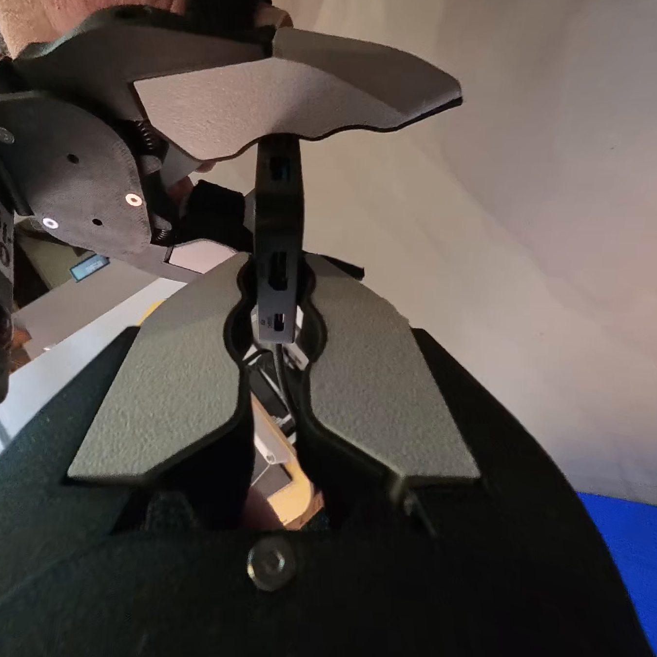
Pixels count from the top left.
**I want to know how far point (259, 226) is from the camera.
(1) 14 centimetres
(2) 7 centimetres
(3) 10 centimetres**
3

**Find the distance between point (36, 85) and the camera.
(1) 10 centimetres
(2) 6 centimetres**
1

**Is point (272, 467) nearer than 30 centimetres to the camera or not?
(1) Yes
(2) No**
2

